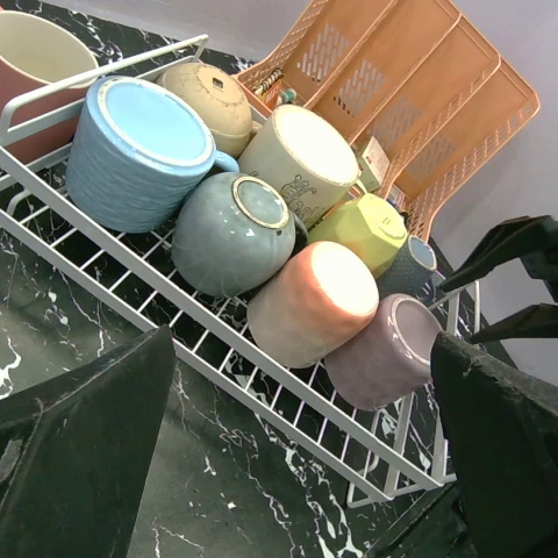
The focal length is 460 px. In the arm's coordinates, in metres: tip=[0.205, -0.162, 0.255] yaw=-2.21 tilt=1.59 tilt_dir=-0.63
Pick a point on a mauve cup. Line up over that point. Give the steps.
Mauve cup: pixel (381, 365)
Going straight down, the gripper lands at: (80, 504)
Error right in the picture ≈ 0.184 m
Error up in the picture ≈ 0.121 m
Picture right, in the arm's axes = (cos(yaw), sin(yaw)) = (cos(-2.21), sin(-2.21)) = (-0.597, -0.803)
Picture up, in the arm's axes = (-sin(yaw), cos(yaw)) = (0.803, -0.597)
Move = error right × picture right + error up × picture up = 0.184 × (-0.597, -0.803) + 0.121 × (0.803, -0.597) = (-0.013, -0.220) m
New position = tip + move = (0.205, -0.162) + (-0.013, -0.220) = (0.192, -0.382) m
Distance to move = √((-0.013)² + (-0.220)²) = 0.220 m
Lined up to begin with (within 0.02 m)? 0.220 ≥ 0.02, so no
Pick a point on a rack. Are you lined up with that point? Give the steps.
Rack: pixel (379, 450)
Going straight down, the gripper lands at: (80, 504)
Error right in the picture ≈ 0.175 m
Error up in the picture ≈ 0.045 m
Picture right, in the arm's axes = (cos(yaw), sin(yaw)) = (cos(-2.21), sin(-2.21)) = (-0.597, -0.803)
Picture up, in the arm's axes = (-sin(yaw), cos(yaw)) = (0.803, -0.597)
Move = error right × picture right + error up × picture up = 0.175 × (-0.597, -0.803) + 0.045 × (0.803, -0.597) = (-0.068, -0.167) m
New position = tip + move = (0.205, -0.162) + (-0.068, -0.167) = (0.137, -0.329) m
Distance to move = √((-0.068)² + (-0.167)²) = 0.180 m
Lined up (within 0.02 m)? 0.180 ≥ 0.02, so no
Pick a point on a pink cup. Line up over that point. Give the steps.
Pink cup: pixel (28, 52)
Going straight down, the gripper lands at: (80, 504)
Error right in the picture ≈ -0.165 m
Error up in the picture ≈ 0.297 m
Picture right, in the arm's axes = (cos(yaw), sin(yaw)) = (cos(-2.21), sin(-2.21)) = (-0.597, -0.803)
Picture up, in the arm's axes = (-sin(yaw), cos(yaw)) = (0.803, -0.597)
Move = error right × picture right + error up × picture up = -0.165 × (-0.597, -0.803) + 0.297 × (0.803, -0.597) = (0.337, -0.045) m
New position = tip + move = (0.205, -0.162) + (0.337, -0.045) = (0.542, -0.207) m
Distance to move = √(0.337² + (-0.045)²) = 0.340 m
Lined up to begin with (within 0.02 m)? 0.340 ≥ 0.02, so no
